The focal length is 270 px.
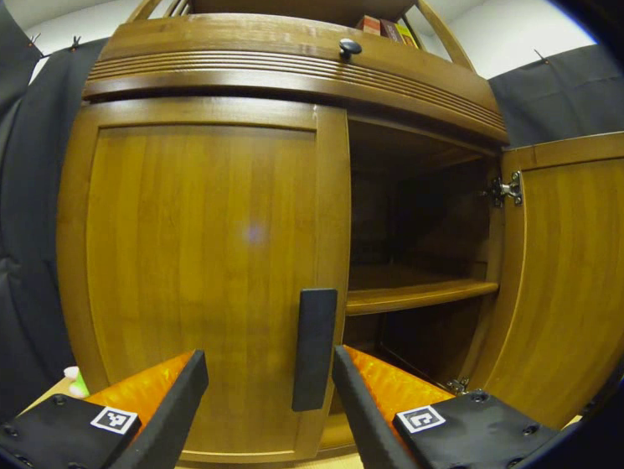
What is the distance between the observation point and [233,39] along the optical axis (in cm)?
19.8

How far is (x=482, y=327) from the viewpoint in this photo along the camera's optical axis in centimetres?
33.7

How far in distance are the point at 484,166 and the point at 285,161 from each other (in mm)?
325

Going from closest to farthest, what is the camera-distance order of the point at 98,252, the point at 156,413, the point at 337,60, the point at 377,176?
the point at 156,413, the point at 98,252, the point at 337,60, the point at 377,176

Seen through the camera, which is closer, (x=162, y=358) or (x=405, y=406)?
(x=405, y=406)

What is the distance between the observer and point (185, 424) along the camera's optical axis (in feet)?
0.28

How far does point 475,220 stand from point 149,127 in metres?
0.46

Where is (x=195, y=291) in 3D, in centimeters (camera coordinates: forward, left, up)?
(20.3, 9.5, -5.5)

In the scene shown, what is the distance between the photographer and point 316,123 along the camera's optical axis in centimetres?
22.9

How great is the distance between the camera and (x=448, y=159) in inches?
14.92

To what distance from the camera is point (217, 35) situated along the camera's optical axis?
19.3 centimetres

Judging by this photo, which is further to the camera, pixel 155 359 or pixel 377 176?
pixel 377 176

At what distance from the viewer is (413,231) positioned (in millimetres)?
554

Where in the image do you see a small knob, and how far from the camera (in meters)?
(349, 48), 0.219 meters

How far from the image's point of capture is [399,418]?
0.07 metres

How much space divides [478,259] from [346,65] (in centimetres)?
36.0

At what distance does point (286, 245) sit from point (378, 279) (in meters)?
0.24

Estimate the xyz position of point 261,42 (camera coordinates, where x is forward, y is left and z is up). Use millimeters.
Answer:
(207, 41, 225)

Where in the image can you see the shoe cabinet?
[294, 59]
